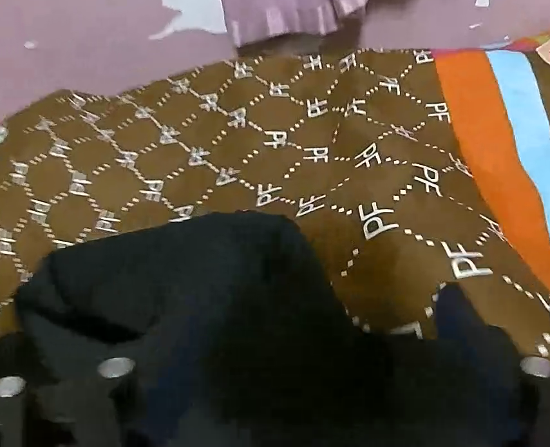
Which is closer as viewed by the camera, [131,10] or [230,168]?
[230,168]

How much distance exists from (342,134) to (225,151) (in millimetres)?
147

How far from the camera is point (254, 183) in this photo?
1.336 feet

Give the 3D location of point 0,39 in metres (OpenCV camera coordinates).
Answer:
(-0.616, -0.371, 0.639)

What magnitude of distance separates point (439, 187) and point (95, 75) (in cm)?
71.1

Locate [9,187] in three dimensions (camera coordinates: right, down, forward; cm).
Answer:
(-37.0, -3.9, 45.6)

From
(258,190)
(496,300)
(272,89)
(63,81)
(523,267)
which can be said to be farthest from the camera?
(63,81)

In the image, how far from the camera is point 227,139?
1.578ft

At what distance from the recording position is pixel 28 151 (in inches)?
18.83

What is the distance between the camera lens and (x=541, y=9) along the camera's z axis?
21.12 inches

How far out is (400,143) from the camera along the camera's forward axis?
0.346 metres

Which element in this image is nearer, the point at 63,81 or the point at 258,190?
the point at 258,190

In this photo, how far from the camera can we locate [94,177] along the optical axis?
477mm

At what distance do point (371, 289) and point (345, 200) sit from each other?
0.088m

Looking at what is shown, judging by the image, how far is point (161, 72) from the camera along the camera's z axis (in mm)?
709

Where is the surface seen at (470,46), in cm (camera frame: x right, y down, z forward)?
(36.1, -33.0, 62.0)

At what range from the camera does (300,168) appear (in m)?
0.392

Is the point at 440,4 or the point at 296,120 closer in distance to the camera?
the point at 296,120

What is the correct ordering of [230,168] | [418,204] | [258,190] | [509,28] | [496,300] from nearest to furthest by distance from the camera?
1. [496,300]
2. [418,204]
3. [258,190]
4. [230,168]
5. [509,28]

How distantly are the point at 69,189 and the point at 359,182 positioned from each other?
368mm

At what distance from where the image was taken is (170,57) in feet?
2.248

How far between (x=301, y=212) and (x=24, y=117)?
508mm

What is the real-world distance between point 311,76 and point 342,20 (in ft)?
0.597
